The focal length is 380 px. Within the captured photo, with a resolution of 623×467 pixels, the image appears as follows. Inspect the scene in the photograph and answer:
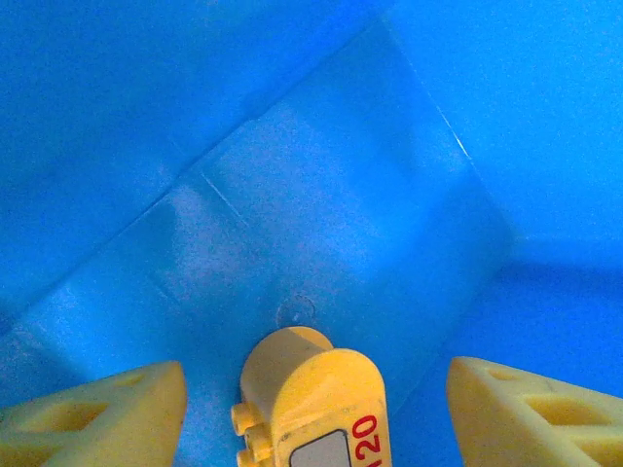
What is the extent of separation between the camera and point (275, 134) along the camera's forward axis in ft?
0.457

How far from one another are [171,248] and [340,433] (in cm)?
7.8

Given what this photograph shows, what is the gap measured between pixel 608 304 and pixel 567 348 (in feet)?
0.080

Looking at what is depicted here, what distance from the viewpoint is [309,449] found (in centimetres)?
10.8

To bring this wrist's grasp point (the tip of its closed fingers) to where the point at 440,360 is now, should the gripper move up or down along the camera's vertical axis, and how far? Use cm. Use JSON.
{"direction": "down", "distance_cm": 2.2}

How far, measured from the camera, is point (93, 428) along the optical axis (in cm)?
6.1

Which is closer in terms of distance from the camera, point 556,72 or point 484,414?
point 484,414

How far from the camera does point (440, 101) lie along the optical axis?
0.170 m

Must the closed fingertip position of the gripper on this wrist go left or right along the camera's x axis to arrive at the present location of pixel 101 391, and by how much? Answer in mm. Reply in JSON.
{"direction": "left", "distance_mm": 42}

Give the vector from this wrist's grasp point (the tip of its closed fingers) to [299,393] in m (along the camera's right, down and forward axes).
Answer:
(-0.005, 0.010, 0.014)

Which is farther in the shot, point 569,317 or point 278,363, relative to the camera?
point 569,317

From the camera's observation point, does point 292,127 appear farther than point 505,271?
No

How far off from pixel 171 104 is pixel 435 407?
0.156 metres

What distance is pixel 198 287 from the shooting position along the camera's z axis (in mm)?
127

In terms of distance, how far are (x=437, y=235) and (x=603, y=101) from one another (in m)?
0.076

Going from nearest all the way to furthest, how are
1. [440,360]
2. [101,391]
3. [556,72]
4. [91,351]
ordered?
[101,391] < [91,351] < [556,72] < [440,360]

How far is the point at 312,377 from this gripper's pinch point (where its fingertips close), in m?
0.017

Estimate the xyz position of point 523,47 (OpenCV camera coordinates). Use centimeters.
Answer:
(7.7, -6.8, 13.7)

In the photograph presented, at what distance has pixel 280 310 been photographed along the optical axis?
140 millimetres

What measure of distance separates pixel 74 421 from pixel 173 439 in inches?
0.91

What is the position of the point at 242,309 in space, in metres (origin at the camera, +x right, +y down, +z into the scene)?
(-0.025, 0.027, 0.133)

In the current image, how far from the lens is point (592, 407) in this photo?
67mm

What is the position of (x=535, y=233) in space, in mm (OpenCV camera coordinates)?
(108, 0, 182)

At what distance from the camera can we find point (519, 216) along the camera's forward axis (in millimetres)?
184

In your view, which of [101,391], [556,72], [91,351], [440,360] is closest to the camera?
[101,391]

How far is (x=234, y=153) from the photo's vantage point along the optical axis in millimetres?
133

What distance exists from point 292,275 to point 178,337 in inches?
1.74
